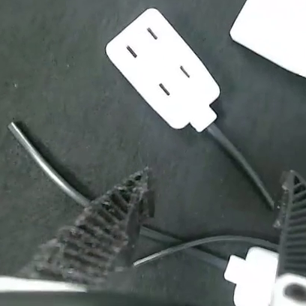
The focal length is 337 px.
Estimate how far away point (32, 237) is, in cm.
16.1
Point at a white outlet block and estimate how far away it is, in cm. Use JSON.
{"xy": [163, 68], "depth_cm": 14.8}
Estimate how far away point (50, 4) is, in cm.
15.1
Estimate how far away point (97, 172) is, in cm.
15.9
